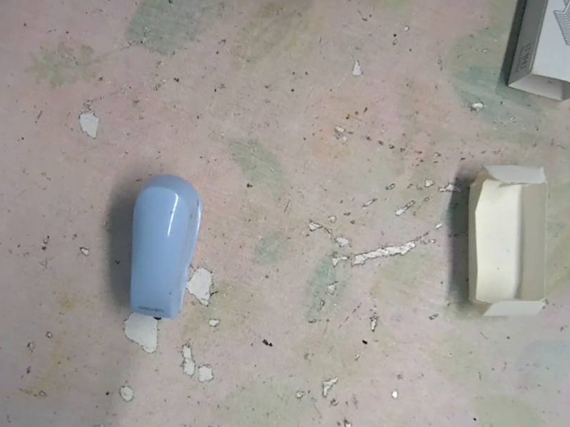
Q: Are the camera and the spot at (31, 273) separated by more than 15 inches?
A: no
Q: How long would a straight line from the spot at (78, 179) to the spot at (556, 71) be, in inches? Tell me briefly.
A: Roughly 9 inches in a straight line.
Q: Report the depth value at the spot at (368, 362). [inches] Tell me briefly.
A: 9 inches, roughly.
